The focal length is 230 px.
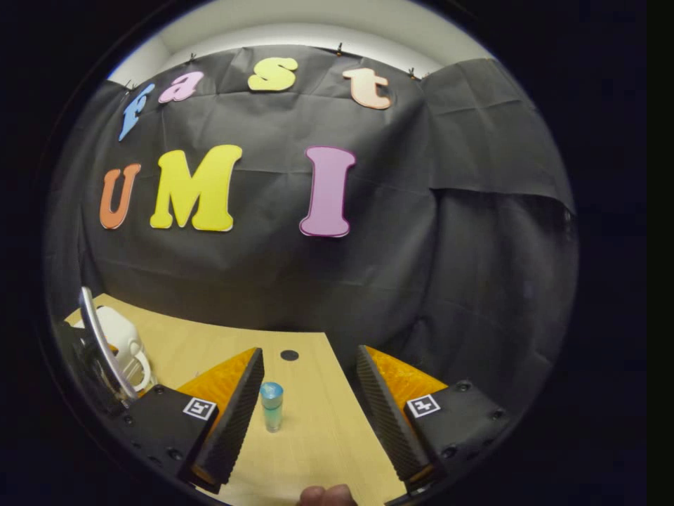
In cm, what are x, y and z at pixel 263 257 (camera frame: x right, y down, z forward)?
(-23.8, 1.3, 72.8)

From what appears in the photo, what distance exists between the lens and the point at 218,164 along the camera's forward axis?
2.160 ft

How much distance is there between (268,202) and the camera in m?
0.71

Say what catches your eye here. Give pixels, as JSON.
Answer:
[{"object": "white ceiling", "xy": [309, 24]}, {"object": "blue-green capped tube", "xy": [271, 405]}]

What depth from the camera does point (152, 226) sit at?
62.4 cm

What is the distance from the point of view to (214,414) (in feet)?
0.18

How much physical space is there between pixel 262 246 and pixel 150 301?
524 millimetres

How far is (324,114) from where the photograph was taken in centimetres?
72.0

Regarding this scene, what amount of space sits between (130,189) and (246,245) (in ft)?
1.86

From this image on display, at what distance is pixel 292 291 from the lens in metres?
0.77

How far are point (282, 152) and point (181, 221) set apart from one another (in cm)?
43.4

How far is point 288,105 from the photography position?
68.3 cm

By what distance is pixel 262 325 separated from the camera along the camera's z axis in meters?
0.76

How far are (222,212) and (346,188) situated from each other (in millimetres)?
426

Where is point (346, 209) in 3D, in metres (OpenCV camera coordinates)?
(0.035, -0.168, 0.778)
